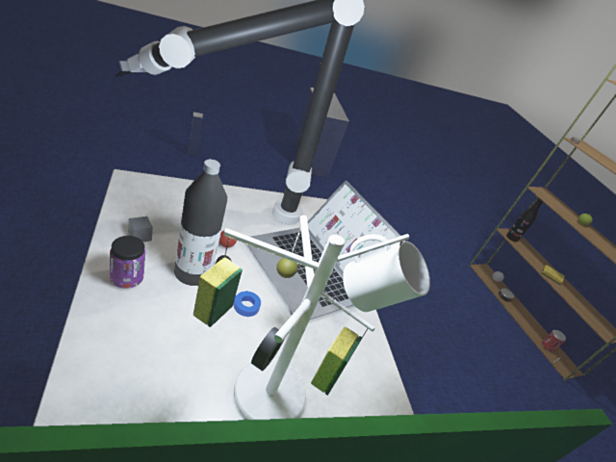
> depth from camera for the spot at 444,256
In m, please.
2.78 metres
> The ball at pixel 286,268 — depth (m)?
0.83 metres
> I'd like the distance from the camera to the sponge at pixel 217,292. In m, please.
0.60 metres
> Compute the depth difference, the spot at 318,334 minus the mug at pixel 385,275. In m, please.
0.33 metres
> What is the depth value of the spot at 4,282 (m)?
1.71 metres
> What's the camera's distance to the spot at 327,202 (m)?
1.24 metres
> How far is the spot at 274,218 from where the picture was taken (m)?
1.28 metres
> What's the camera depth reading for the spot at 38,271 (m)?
1.80 metres
